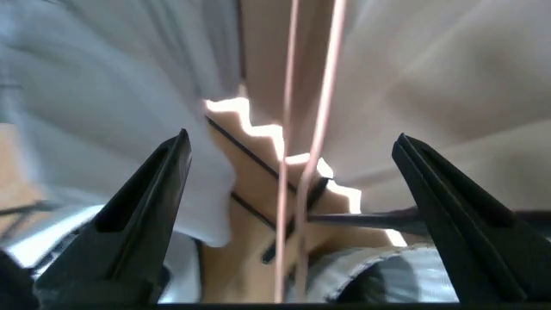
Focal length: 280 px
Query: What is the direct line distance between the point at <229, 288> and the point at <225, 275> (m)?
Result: 0.043 m.
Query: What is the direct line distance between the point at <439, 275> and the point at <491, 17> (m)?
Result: 0.595 m.
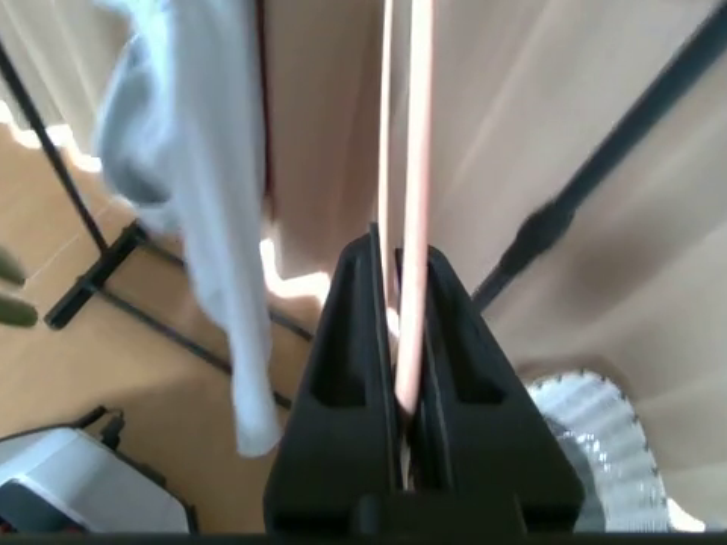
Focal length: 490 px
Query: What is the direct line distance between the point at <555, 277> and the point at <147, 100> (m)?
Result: 0.663 m.
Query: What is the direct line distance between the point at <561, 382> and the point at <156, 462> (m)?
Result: 0.758 m.
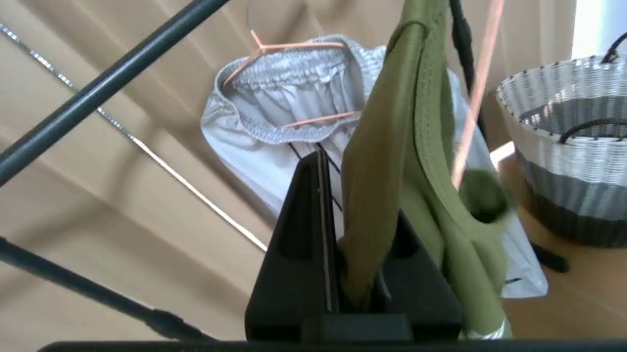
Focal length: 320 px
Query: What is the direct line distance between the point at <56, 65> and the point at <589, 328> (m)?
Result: 1.291 m.
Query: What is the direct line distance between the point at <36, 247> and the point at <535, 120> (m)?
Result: 1.249 m.
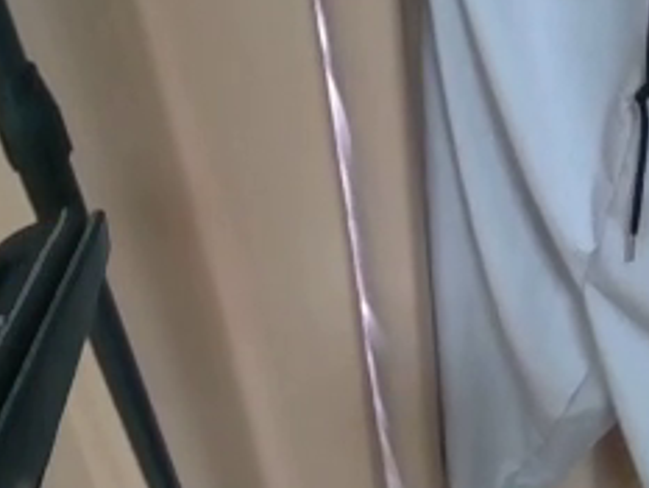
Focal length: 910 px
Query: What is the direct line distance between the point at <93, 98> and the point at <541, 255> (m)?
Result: 0.318 m.
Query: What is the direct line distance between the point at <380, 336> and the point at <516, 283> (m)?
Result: 0.147 m.
